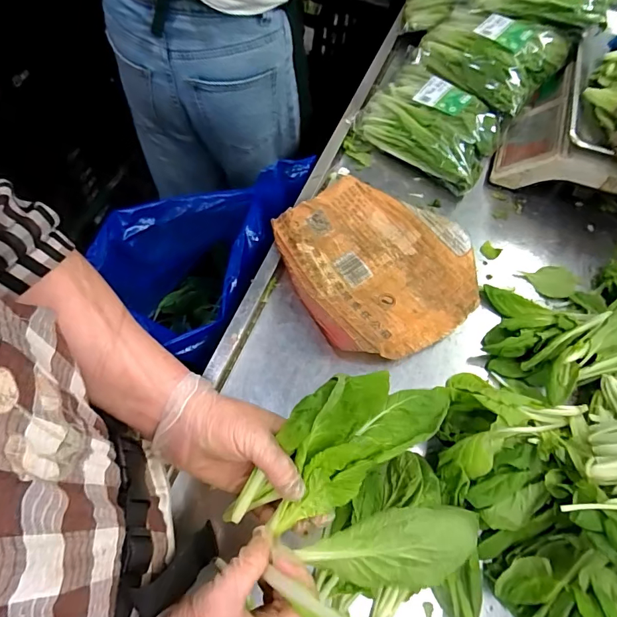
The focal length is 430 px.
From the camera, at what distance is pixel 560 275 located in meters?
0.598

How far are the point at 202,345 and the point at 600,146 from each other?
59.0cm

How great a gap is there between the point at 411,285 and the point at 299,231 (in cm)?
17.3

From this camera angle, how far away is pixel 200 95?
2.438 ft

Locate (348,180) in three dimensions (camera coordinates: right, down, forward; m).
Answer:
(0.060, -0.189, 0.638)

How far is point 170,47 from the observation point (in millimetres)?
700

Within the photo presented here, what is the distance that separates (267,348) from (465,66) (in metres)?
0.524

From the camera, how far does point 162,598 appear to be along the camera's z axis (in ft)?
1.008

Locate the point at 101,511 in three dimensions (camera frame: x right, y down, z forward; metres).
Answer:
(-0.131, 0.128, 0.266)

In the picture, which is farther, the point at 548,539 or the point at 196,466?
the point at 548,539

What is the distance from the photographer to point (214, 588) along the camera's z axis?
29.8cm

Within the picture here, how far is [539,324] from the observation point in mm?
539

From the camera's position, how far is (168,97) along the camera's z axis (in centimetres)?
76.4

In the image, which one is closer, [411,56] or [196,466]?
[196,466]

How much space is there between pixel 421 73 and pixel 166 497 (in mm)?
722

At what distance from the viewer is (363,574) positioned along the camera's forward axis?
1.049ft

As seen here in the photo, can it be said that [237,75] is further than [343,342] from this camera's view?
Yes

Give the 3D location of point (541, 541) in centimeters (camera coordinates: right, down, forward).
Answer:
(24.5, 24.6, 43.8)

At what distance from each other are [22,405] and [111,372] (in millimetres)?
118

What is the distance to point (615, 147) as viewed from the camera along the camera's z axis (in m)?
0.557

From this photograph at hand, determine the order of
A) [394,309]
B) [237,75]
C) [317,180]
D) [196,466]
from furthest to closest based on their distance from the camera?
[237,75], [317,180], [394,309], [196,466]

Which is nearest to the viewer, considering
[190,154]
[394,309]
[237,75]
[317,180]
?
[394,309]

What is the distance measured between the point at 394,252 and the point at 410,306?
0.290 ft
